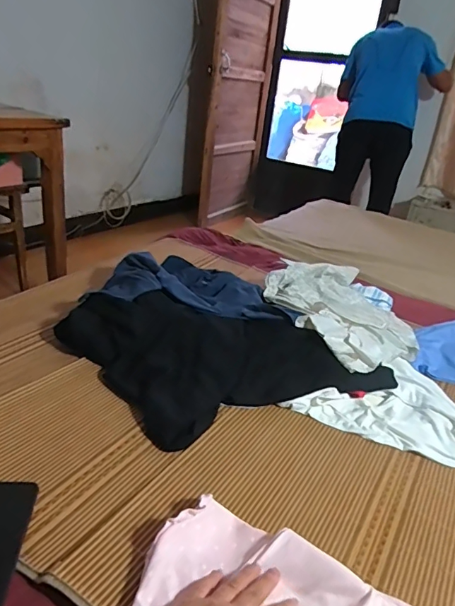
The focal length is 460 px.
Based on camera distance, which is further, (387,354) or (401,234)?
(401,234)

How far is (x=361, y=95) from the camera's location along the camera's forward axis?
8.405 ft

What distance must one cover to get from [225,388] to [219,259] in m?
0.648

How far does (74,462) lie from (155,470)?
11.3cm

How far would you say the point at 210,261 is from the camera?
1361 millimetres

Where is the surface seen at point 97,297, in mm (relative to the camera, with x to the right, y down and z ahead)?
(-261, -11, 924)

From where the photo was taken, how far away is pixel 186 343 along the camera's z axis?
86.2cm

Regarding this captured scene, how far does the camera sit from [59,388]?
78.6 cm

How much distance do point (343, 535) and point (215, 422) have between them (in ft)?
0.822

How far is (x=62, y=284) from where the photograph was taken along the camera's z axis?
1126mm

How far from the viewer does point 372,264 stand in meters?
1.645

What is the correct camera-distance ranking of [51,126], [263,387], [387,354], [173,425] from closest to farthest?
[173,425], [263,387], [387,354], [51,126]

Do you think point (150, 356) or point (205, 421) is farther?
point (150, 356)

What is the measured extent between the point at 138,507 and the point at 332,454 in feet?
1.055

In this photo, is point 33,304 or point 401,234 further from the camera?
point 401,234

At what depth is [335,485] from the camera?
2.231ft

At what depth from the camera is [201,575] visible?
512mm

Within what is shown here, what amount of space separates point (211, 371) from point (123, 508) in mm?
295

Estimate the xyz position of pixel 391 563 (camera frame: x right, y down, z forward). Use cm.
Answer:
(20.4, 32.5, 57.2)

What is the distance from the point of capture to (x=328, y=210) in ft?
7.797

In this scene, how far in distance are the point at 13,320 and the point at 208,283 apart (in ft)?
1.501

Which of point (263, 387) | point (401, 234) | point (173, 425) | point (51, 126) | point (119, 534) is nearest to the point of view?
point (119, 534)

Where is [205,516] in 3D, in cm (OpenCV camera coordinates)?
(-2.8, 26.6, 57.0)
